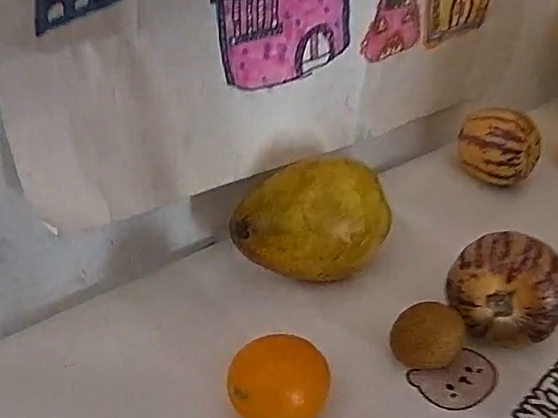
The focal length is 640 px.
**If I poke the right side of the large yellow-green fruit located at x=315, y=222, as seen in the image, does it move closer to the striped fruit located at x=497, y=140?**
No

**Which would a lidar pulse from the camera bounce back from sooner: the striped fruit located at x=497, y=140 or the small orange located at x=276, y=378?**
The small orange

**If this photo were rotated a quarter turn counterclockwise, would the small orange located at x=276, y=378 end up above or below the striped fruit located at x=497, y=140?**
Below

